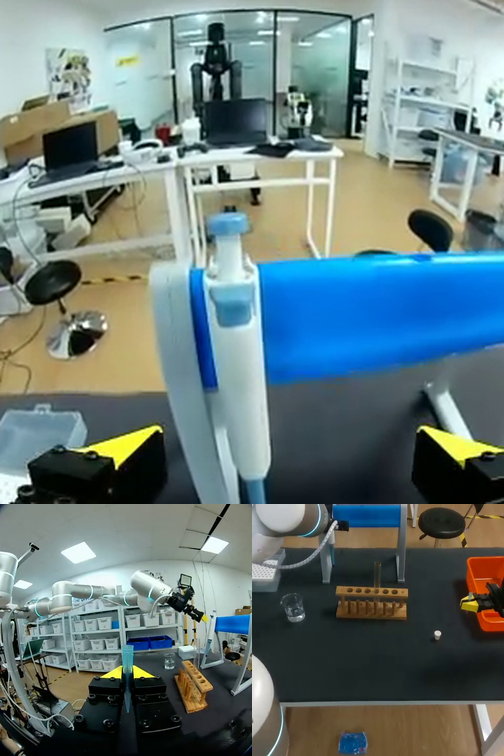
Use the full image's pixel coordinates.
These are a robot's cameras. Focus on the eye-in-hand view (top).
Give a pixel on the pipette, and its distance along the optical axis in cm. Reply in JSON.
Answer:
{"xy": [233, 373], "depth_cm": 15.2}

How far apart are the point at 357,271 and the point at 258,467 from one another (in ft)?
0.41

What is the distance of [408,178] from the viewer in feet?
12.19

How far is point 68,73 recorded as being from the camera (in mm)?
3498

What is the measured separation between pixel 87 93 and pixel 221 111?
3.41 metres

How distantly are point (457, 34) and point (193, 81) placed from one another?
366.4 cm

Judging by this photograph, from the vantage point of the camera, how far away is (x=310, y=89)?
5212 mm

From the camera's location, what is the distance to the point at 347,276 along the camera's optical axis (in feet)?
0.58

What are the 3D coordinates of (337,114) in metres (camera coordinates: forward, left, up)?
(5.390, -1.377, 2.378)

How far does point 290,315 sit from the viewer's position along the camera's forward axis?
0.18 m

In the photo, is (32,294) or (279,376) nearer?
(279,376)

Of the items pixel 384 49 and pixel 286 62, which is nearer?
pixel 384 49

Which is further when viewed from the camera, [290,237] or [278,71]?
[278,71]

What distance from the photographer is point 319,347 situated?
186 millimetres

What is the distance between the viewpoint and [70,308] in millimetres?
1867

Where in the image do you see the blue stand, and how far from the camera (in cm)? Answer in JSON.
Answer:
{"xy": [383, 316], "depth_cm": 18.3}

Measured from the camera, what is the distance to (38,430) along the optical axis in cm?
34.4

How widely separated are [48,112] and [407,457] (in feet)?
11.75

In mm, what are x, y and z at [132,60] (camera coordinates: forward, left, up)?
(4762, 1992, 3174)
